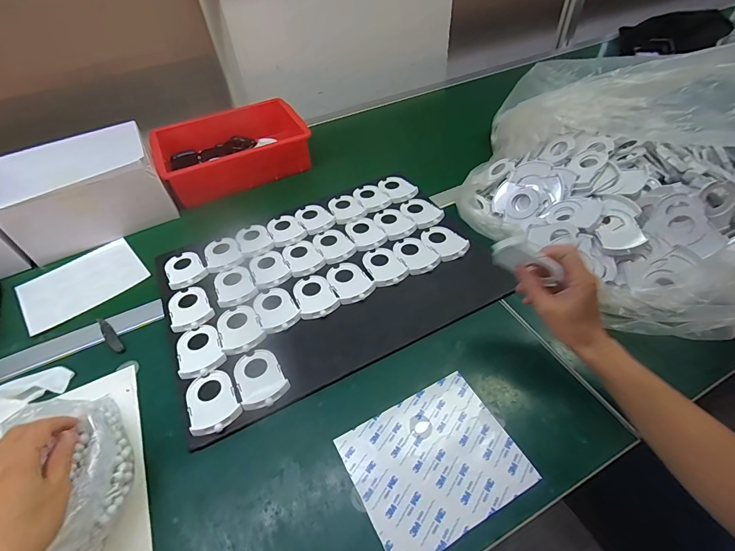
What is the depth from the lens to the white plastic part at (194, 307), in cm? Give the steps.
Edges: (170, 326), (214, 310)
Physical size parallel to the image plane ≈ 7.0 cm
Size in pixels = √((214 − 170)² + (326 − 310)²) = 47 px
Focal length ≈ 380 px
Depth = focal length × physical size ÷ size in pixels = 380 × 7.0 ÷ 47 = 56.6 cm
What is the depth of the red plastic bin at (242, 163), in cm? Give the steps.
Edges: (157, 173), (310, 130)
Physical size parallel to the image plane ≈ 34.4 cm
Size in pixels = √((310 − 157)² + (173 − 130)²) = 159 px
Depth = focal length × physical size ÷ size in pixels = 380 × 34.4 ÷ 159 = 82.2 cm
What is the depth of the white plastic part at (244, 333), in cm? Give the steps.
Edges: (228, 310), (248, 351)
Physical size parallel to the image plane ≈ 6.5 cm
Size in pixels = √((248 − 228)² + (351 − 310)²) = 46 px
Depth = focal length × physical size ÷ size in pixels = 380 × 6.5 ÷ 46 = 53.7 cm
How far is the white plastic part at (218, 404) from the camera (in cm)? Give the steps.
Edges: (198, 377), (220, 432)
Physical size parallel to the image plane ≈ 7.2 cm
Size in pixels = √((220 − 198)² + (432 − 377)²) = 59 px
Depth = focal length × physical size ÷ size in pixels = 380 × 7.2 ÷ 59 = 46.4 cm
